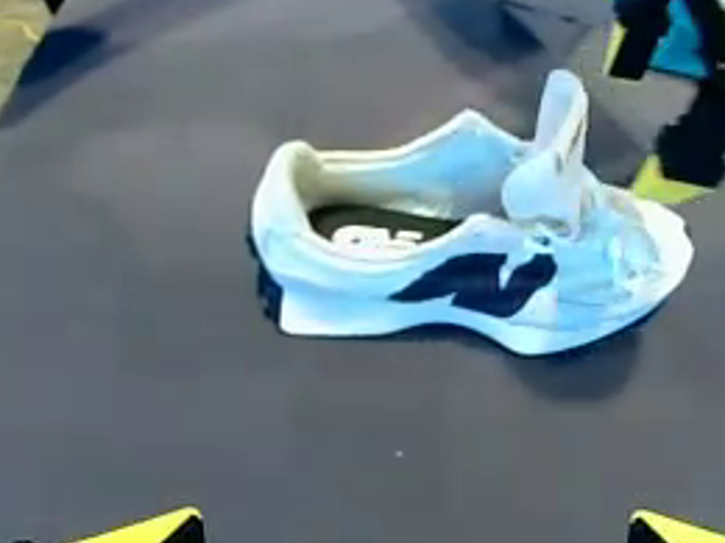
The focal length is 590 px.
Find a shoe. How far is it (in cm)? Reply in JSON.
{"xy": [475, 229], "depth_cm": 30.6}
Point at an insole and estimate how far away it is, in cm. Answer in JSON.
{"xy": [344, 224], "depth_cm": 36.5}
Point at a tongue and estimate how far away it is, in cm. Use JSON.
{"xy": [542, 193], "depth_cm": 30.5}
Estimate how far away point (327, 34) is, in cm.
51.0
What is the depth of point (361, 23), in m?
0.520
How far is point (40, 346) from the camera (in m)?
0.355
